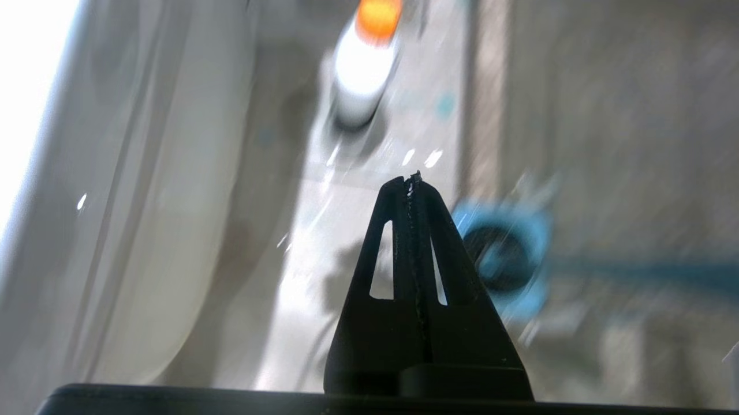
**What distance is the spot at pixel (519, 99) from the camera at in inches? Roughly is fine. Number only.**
20

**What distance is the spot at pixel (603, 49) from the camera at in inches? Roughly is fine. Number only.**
22

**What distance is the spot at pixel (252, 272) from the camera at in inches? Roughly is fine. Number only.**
19

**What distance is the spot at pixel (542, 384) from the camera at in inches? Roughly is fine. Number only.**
19

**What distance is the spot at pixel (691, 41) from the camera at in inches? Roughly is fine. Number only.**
23

